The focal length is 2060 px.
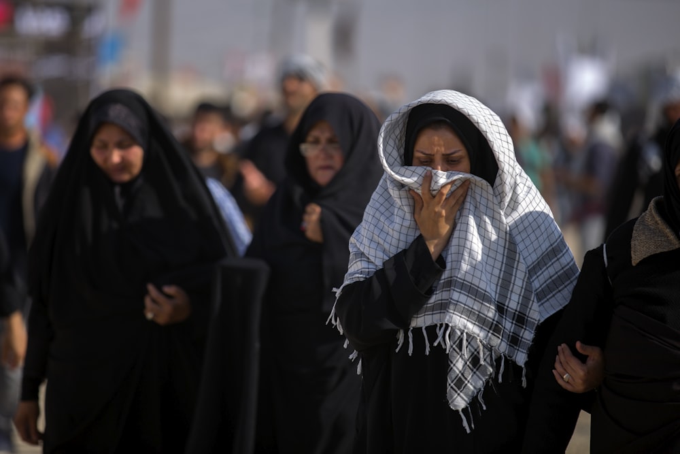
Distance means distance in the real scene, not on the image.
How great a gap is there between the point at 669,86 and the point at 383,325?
278 inches

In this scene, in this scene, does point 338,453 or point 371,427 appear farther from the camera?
point 338,453

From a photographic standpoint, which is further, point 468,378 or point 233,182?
point 233,182

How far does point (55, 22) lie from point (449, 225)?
676 inches

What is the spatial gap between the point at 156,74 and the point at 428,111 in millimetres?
56933

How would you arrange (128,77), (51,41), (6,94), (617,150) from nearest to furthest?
1. (6,94)
2. (51,41)
3. (617,150)
4. (128,77)

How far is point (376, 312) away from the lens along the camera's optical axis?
18.2ft

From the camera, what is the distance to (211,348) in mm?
7578

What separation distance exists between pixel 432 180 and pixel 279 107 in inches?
894

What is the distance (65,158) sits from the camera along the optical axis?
816cm

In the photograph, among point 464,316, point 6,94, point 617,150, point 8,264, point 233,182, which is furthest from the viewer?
point 617,150

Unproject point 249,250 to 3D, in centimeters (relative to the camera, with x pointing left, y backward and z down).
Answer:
(36, -805, 9)

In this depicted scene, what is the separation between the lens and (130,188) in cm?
809

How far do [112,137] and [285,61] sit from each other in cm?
786

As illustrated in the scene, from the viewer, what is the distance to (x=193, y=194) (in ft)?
26.8

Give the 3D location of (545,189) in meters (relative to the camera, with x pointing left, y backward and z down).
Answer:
(-2.42, -24.28, -0.44)

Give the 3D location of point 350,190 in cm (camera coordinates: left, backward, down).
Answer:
(-4, -770, -14)

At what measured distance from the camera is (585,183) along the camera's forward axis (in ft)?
69.6

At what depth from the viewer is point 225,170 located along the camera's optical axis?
17.3 metres

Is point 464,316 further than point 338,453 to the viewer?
No

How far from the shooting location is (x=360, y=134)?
25.6ft

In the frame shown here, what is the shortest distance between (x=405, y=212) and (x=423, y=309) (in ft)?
0.99

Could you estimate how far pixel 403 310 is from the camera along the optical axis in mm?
5516
